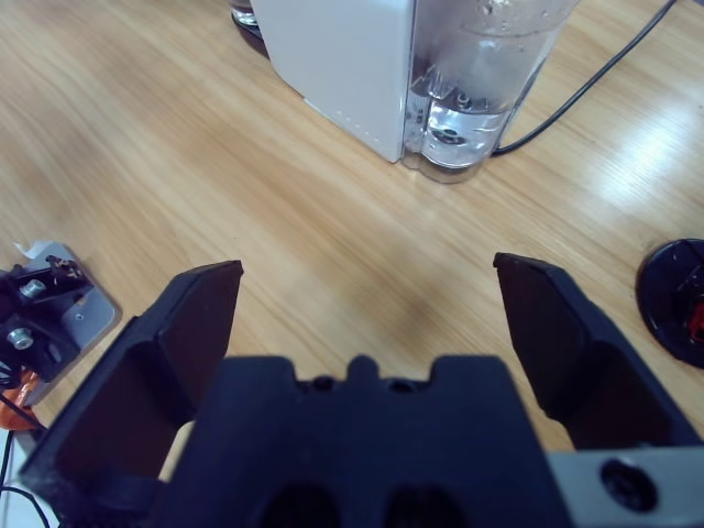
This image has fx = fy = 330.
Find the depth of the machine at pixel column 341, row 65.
256 millimeters.
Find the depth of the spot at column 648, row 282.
266 millimeters.
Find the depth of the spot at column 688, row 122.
315 millimeters.
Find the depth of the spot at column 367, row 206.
307 millimeters.
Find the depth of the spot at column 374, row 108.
268 millimeters.
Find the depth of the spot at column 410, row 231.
298 millimeters.
